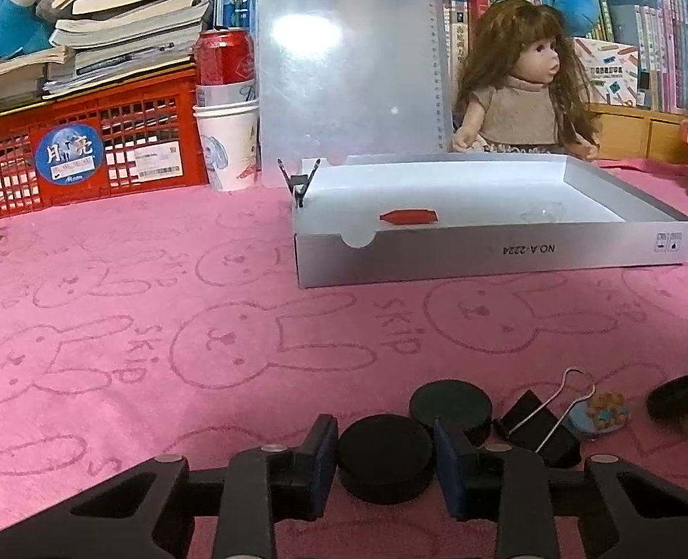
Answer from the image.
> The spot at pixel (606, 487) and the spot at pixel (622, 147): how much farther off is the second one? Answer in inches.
21 inches
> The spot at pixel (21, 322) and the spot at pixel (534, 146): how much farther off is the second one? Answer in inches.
10 inches
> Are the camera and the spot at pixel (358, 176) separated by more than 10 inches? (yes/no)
Yes
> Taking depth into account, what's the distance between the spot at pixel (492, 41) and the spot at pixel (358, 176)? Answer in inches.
9 inches
